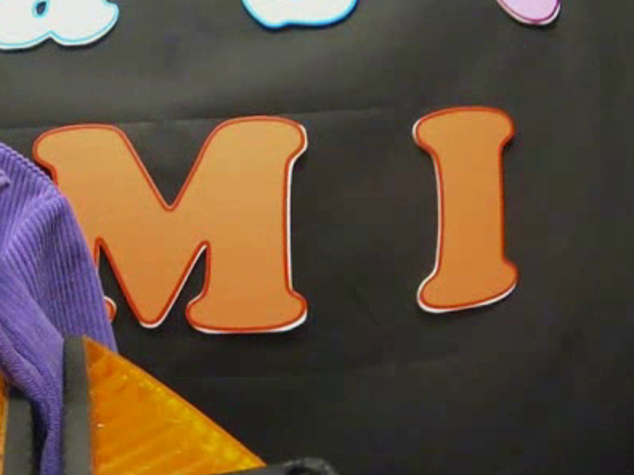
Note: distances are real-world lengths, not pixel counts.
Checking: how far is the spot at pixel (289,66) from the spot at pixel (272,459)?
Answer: Estimated: 63.6 cm.
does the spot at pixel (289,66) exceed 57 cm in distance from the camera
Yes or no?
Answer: Yes.
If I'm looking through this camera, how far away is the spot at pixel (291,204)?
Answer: That's 71.0 cm.
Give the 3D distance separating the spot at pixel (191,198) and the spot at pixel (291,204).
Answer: 13.8 cm
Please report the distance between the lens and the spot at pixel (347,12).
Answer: 74.4 cm, roughly.
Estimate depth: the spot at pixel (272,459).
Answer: About 69.3 cm.
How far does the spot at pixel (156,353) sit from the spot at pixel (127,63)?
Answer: Best guess: 48.3 cm.
